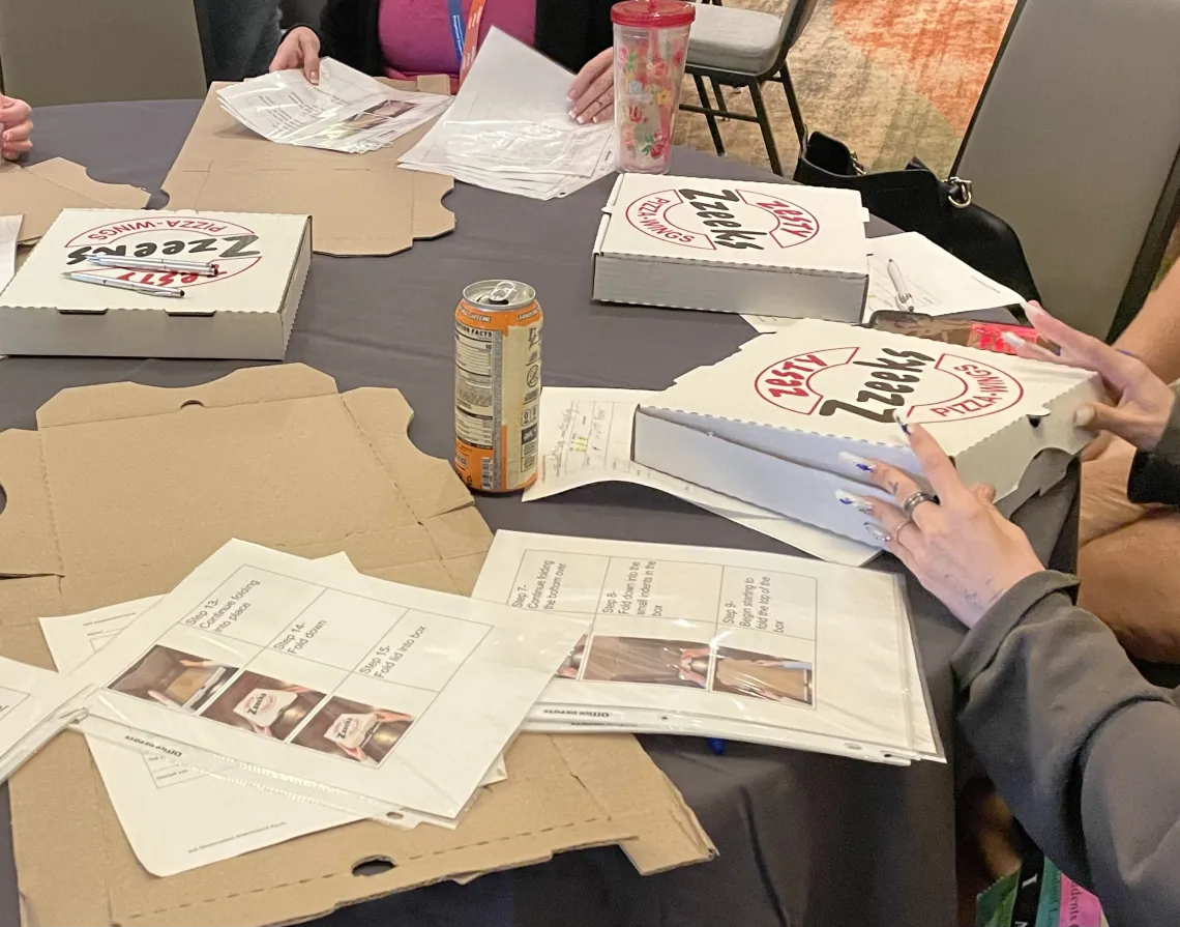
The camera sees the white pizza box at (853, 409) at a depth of 124.8 centimeters.
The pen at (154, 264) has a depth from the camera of 144.7 centimeters.
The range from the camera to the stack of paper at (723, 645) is 110.6 centimeters.
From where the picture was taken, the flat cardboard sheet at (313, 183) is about 172.6 centimeters away.
